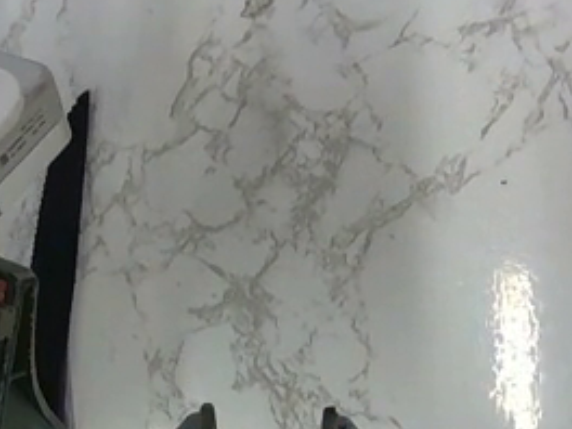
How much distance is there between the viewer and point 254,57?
0.33 meters

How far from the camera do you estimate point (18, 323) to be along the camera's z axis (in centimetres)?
24.2

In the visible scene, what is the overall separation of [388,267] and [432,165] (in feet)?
0.13

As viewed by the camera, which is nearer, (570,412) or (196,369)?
(570,412)

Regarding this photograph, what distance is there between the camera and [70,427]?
34.2cm

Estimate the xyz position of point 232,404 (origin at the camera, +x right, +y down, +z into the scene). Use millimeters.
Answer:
(-21, 75, 330)

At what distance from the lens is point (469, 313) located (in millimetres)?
316

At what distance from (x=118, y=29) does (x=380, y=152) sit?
0.375ft

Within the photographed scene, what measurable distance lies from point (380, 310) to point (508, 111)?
0.284 feet

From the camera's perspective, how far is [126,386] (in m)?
0.34

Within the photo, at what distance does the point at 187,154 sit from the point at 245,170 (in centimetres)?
2.4

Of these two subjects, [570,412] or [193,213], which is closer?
[570,412]

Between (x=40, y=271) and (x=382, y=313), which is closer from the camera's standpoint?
(x=382, y=313)

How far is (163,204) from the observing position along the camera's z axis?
337 mm

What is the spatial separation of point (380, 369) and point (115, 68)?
0.16 m

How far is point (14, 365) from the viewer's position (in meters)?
0.26

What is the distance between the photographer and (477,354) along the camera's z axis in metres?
0.31

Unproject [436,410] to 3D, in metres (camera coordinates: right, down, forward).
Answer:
(0.057, 0.074, 0.316)

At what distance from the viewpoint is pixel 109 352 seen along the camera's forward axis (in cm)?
33.9

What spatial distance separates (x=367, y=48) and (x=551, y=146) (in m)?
0.08

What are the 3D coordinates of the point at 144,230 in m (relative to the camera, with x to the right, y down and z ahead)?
(-0.056, 0.007, 0.338)
